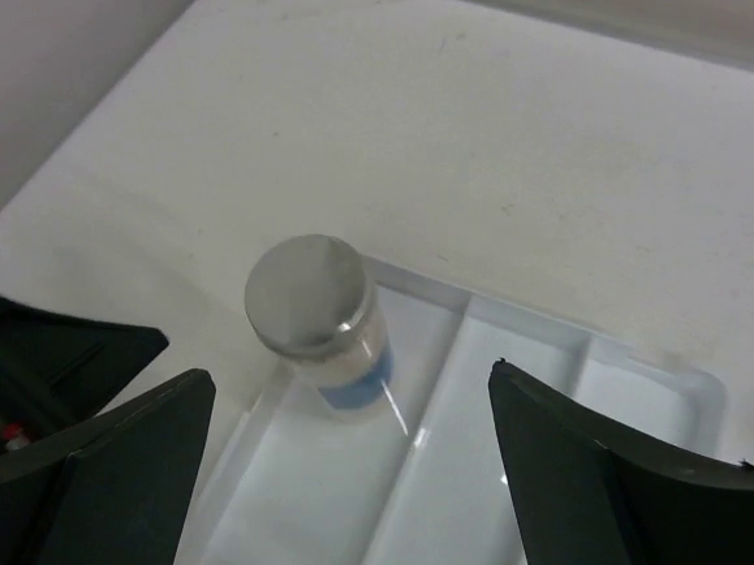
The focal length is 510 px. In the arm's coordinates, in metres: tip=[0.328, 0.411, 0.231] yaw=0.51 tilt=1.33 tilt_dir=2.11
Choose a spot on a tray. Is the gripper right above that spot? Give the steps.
Tray: pixel (374, 517)
Spot straight below the gripper: (403, 480)
Error right in the image ≈ -0.020 m
Error up in the image ≈ -0.021 m
Image right, in the arm's axes = (cos(yaw), sin(yaw)) = (cos(0.51), sin(0.51)) = (0.873, 0.488)
Image up, in the arm's axes = (-sin(yaw), cos(yaw)) = (-0.488, 0.873)
Move = error right × image right + error up × image up = -0.020 × (0.873, 0.488) + (-0.021) × (-0.488, 0.873) = (-0.007, -0.028) m
New position = tip + move = (0.328, 0.411) + (-0.007, -0.028) = (0.321, 0.383) m
Distance to move = √((-0.007)² + (-0.028)²) = 0.029 m
Lined up (within 0.02 m)? 0.029 ≥ 0.02, so no
